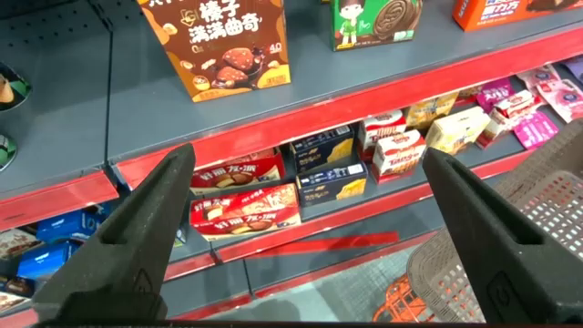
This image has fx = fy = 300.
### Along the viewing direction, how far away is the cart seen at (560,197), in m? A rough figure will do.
0.44 meters

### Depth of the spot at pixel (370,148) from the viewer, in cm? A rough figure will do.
77 centimeters

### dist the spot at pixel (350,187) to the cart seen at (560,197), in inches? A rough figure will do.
15 inches

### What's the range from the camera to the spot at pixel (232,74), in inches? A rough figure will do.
15 inches

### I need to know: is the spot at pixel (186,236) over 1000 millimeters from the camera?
no

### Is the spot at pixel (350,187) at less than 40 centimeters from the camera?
no

